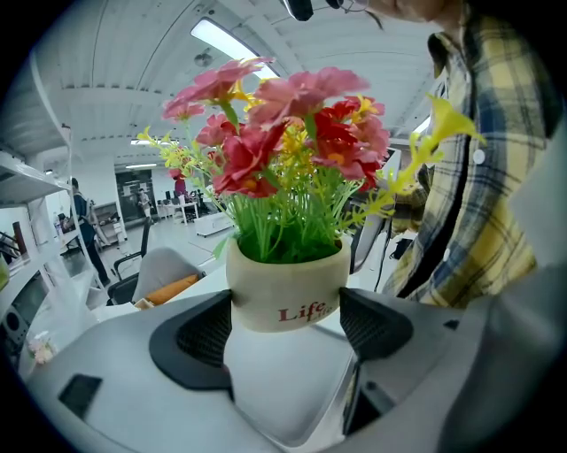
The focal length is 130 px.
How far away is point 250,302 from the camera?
0.123m

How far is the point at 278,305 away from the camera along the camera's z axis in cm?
11.6
